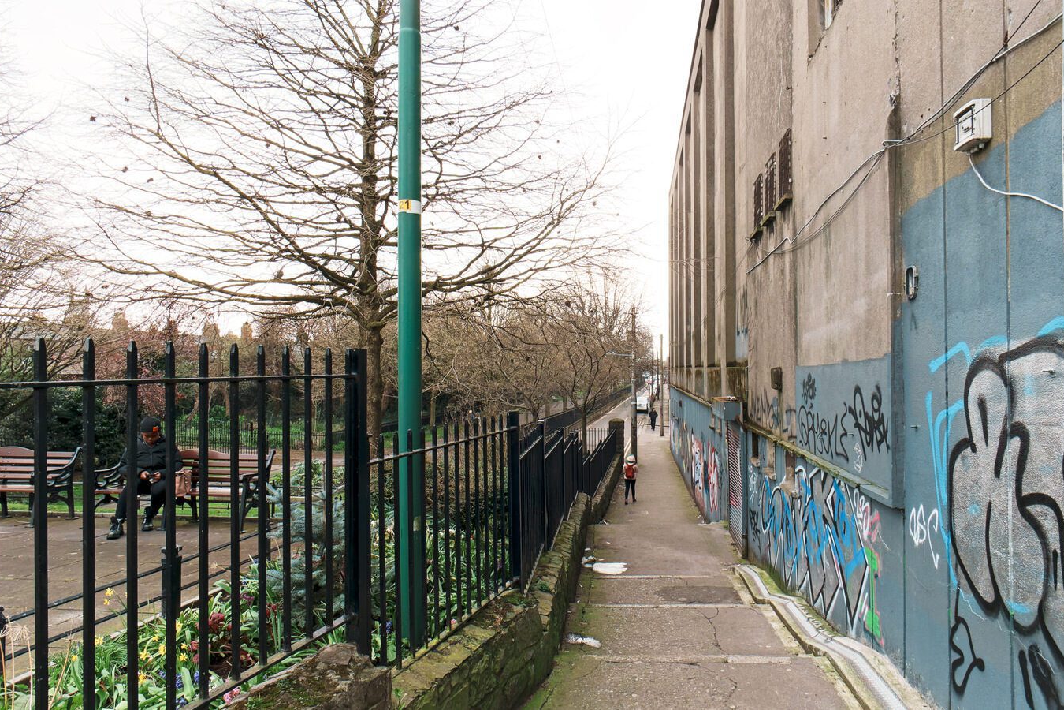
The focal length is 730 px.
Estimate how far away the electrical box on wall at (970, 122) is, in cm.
367.6
